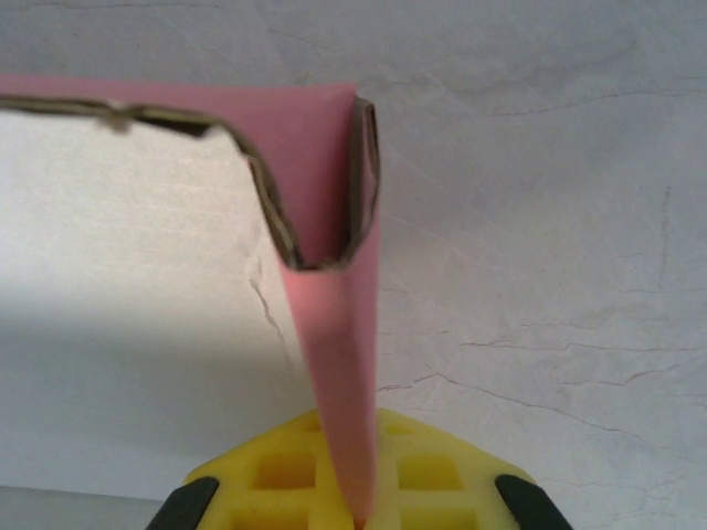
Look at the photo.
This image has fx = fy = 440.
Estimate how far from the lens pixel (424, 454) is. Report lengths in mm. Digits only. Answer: 71
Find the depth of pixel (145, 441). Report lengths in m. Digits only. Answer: 0.161
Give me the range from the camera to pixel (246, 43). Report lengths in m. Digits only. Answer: 0.166
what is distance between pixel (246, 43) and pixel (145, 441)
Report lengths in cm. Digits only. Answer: 15.6
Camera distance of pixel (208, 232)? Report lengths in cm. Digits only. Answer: 16.4
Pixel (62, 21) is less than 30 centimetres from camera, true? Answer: yes
